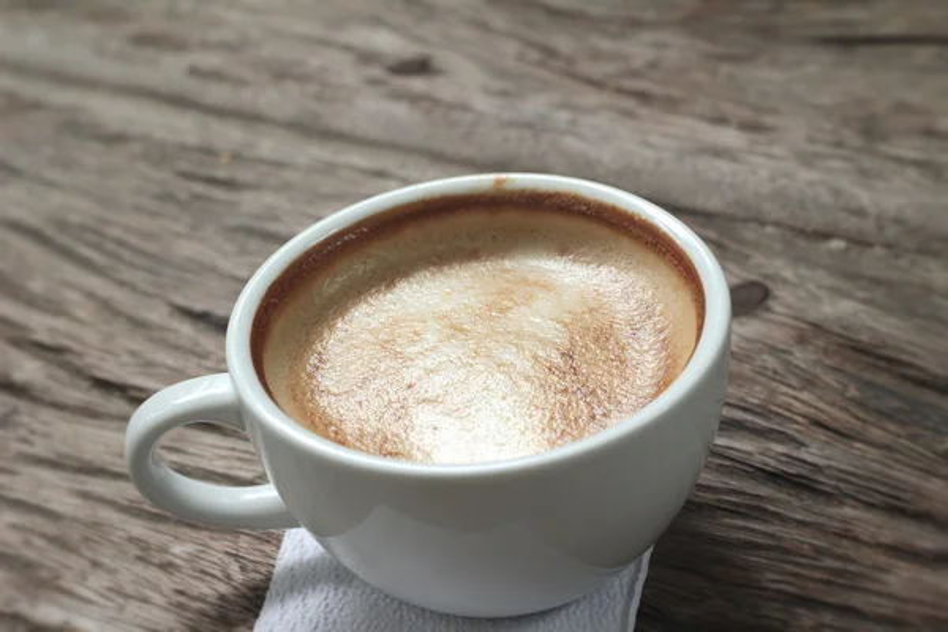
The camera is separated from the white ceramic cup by 27 cm.
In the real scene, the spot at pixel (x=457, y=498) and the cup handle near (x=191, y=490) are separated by 8 cm, point to point.
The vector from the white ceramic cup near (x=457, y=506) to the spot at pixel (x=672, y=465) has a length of 4 cm.
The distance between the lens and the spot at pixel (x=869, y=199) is 43 cm.
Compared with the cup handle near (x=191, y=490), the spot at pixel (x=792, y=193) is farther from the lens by 12 cm.
